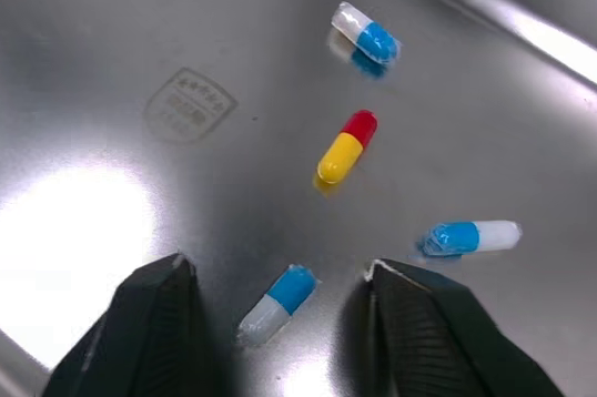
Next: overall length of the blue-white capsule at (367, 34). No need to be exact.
roughly 2 centimetres
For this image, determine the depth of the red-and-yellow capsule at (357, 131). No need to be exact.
roughly 11 centimetres
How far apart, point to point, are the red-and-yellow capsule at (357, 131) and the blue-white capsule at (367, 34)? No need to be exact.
roughly 3 centimetres
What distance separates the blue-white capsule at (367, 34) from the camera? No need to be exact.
roughly 12 centimetres
